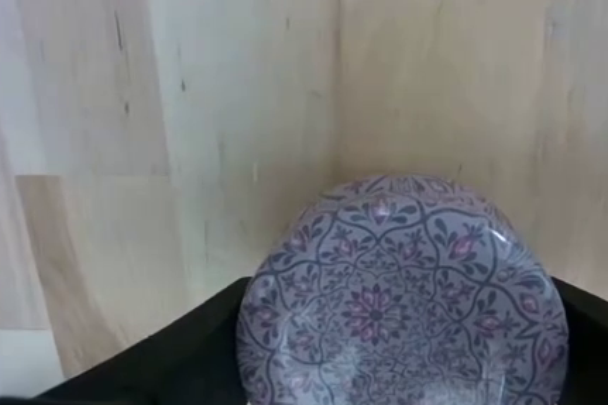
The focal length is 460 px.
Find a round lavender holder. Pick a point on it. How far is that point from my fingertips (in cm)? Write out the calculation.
Where the fingertips would meet: at (406, 304), depth ≈ 10.9 cm
Round lavender holder: at (401, 325), depth ≈ 8.4 cm
Forward = object depth - fingertip depth = 8.4 - 10.9 = -2.5 cm
Right of the fingertips ≈ -0.3 cm
Down from the fingertips ≈ -0.1 cm
Distance = √(forward² + right² + down²) = √((-2.5)² + (-0.3)² + (-0.1)²) = 2.5 cm
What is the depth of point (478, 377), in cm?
8.4
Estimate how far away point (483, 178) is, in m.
0.115
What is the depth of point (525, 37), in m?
0.104
